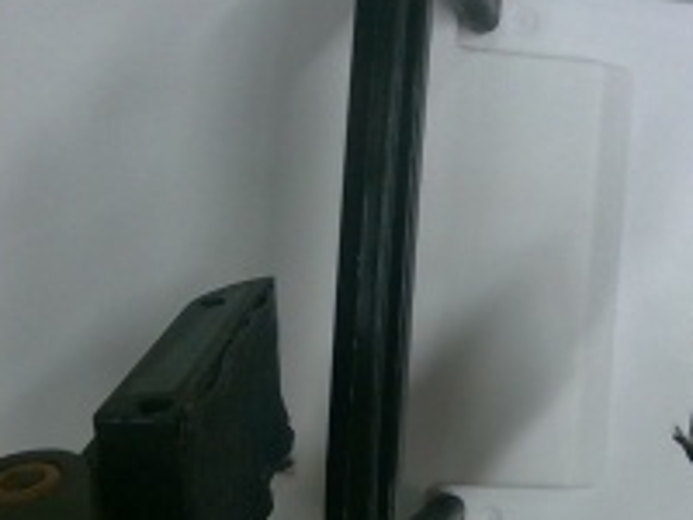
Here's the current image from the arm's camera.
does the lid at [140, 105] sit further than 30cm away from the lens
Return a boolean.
false

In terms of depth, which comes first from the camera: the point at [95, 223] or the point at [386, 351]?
the point at [386, 351]

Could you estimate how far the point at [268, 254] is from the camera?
15.1cm

